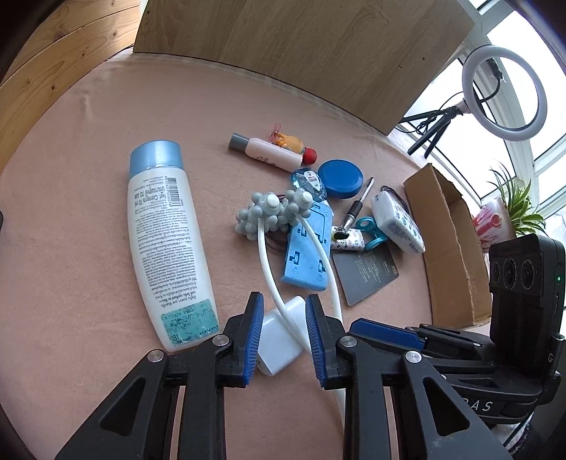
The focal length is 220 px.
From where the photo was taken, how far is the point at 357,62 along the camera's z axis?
27.7cm

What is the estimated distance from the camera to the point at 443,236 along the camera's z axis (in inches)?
9.49

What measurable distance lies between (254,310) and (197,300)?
0.04m

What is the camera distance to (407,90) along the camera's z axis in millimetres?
312

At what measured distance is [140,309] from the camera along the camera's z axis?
0.366 ft

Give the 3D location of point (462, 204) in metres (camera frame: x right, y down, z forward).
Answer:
(0.377, -0.078, 0.341)

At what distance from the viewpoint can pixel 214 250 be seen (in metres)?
0.15

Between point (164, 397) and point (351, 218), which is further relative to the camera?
point (351, 218)

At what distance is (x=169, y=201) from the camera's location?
12.0cm

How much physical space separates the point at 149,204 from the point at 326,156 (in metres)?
0.21

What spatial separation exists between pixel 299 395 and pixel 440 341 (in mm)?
115

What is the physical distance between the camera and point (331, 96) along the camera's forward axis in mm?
339

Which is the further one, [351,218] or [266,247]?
[351,218]

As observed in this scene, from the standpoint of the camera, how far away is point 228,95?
0.758ft

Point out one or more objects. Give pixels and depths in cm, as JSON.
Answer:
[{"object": "blue plastic phone stand", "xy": [309, 248], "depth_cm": 16.9}, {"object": "white plug-in charger block", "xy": [279, 336], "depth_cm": 12.5}, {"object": "open brown cardboard box", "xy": [449, 244], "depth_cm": 22.9}]

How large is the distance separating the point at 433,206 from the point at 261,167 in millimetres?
250

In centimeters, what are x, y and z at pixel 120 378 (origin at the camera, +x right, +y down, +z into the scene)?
(-10.2, 8.5, 8.6)
